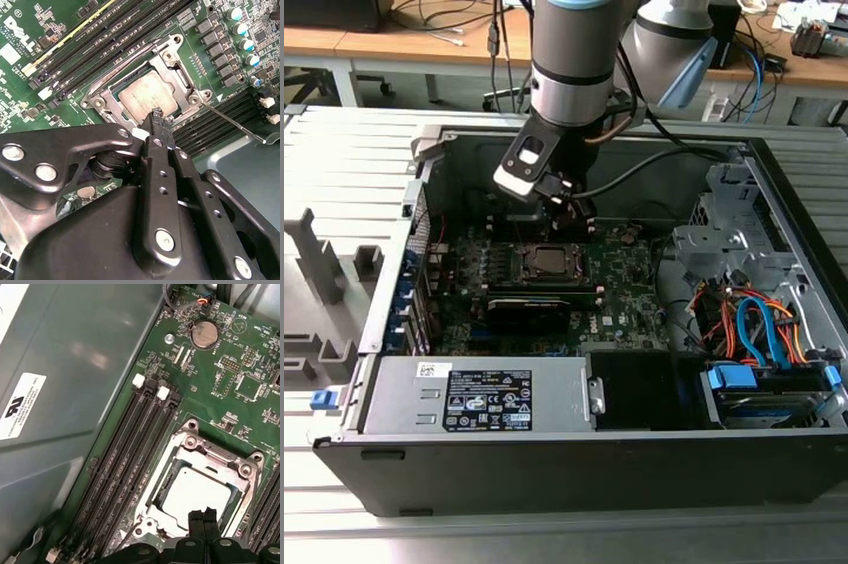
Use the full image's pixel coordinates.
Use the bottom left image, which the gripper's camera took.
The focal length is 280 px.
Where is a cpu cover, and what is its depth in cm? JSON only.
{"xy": [218, 455], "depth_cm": 20.8}
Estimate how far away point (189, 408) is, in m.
0.217
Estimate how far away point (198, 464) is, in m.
0.208
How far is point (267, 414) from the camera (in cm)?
21.3
